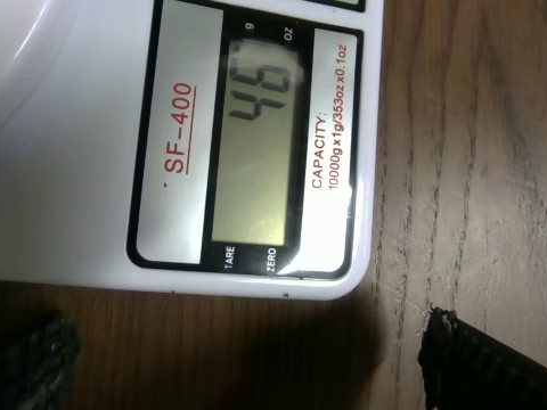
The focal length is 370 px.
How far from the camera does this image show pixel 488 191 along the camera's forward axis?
0.402 ft

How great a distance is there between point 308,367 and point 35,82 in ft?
0.342

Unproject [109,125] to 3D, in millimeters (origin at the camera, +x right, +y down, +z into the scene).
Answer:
(-39, -19, 87)

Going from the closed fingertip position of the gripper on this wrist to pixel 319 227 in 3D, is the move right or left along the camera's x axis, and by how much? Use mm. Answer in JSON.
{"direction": "right", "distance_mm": 18}

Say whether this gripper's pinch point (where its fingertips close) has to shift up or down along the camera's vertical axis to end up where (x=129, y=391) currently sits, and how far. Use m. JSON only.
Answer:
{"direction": "down", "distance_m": 0.019}

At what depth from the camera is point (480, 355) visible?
7.8cm

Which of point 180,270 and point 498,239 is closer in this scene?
point 180,270

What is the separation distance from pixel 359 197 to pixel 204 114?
46 mm

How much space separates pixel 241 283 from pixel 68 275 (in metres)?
0.040

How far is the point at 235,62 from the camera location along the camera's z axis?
3.78 inches

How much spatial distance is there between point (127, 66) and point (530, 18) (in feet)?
0.438

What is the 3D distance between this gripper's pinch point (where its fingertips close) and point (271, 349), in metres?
0.018

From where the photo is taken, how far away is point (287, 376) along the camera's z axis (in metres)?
0.109

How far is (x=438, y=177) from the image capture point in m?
0.121

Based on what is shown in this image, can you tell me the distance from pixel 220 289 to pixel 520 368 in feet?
0.203

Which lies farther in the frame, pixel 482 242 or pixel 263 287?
pixel 482 242

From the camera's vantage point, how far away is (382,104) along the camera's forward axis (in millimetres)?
120

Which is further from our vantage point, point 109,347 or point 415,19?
point 415,19

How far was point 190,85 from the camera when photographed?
0.304 ft

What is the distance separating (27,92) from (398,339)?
0.120 metres

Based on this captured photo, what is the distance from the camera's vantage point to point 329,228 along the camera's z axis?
9.8cm

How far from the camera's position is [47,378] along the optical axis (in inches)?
3.29

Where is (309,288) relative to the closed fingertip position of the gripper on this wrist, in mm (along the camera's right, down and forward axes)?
(15, -12, 0)

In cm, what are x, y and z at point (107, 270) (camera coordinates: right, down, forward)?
(-3.9, 1.5, 8.4)

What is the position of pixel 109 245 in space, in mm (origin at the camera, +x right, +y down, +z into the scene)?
(-38, 9, 85)
